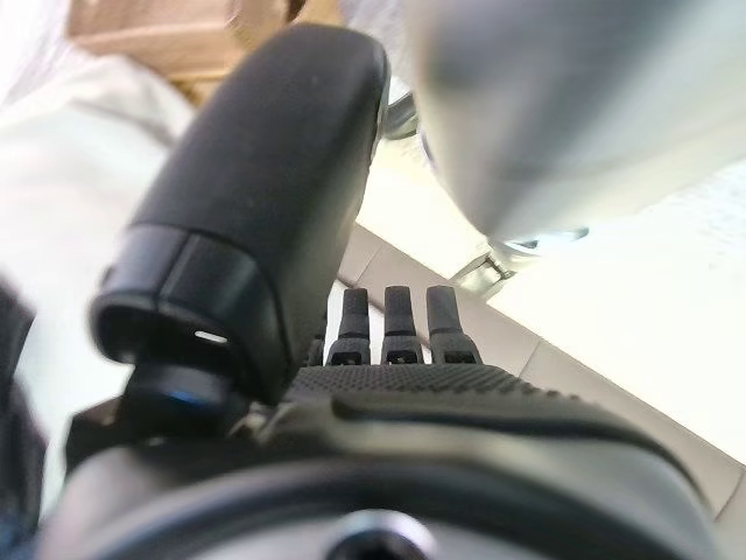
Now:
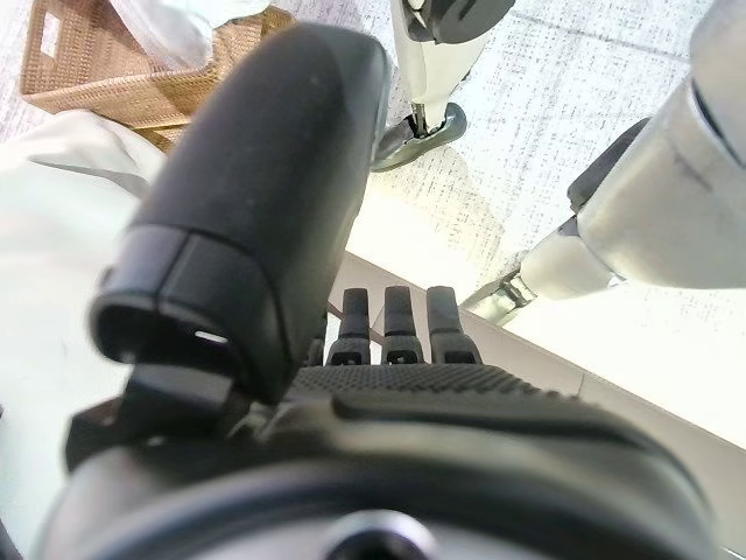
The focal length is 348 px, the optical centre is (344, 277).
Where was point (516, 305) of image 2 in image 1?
[501, 277]
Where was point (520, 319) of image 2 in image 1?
[509, 293]
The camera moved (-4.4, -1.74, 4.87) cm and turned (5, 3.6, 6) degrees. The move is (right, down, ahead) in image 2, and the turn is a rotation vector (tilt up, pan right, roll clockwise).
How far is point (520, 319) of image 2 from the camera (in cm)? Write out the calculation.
In image 1: (509, 293)
Lens distortion: small
With the camera's turn undone = (509, 293) rotated by (-5, -3.6, -6) degrees = (486, 307)
Disparity in x = 486 - 520 = -34 px
Pixels from centre = 486 - 344 = 142 px
Depth = (focal length · move right - pixels from centre · move ahead) / disparity = (348 · (-4.4) - 142 · 4.87) / (-34) = (-1531.2 - 691.54) / (-34) = -2222.74 / (-34) = 65.4 cm
